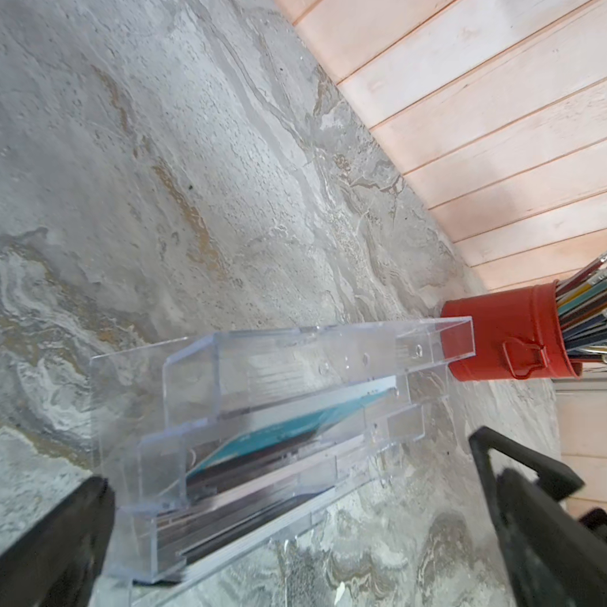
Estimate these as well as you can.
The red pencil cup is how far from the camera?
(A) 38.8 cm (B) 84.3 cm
A
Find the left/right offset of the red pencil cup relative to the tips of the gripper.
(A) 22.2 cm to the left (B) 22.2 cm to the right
B
